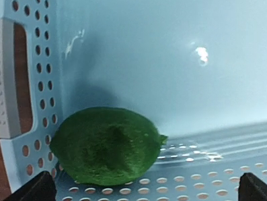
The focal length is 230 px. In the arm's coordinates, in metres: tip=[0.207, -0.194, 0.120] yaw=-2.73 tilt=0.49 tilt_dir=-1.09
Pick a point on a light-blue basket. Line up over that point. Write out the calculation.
Light-blue basket: pixel (192, 51)
Where the gripper would land: (149, 151)
Gap right in the picture ≈ 0.038 m
Gap up in the picture ≈ 0.077 m
Picture right, in the arm's axes = (cos(yaw), sin(yaw)) = (cos(-2.73), sin(-2.73)) = (-0.916, -0.400)
Picture up, in the arm's axes = (-sin(yaw), cos(yaw)) = (0.400, -0.916)
Move = gap right * picture right + gap up * picture up = 0.038 * (-0.916, -0.400) + 0.077 * (0.400, -0.916) = (-0.004, -0.086) m
New position = tip + move = (0.207, -0.194) + (-0.004, -0.086) = (0.203, -0.280) m
Distance to move = sqrt((-0.004)^2 + (-0.086)^2) = 0.086 m
Already lined up (within 0.02 m)? 0.086 >= 0.02, so no
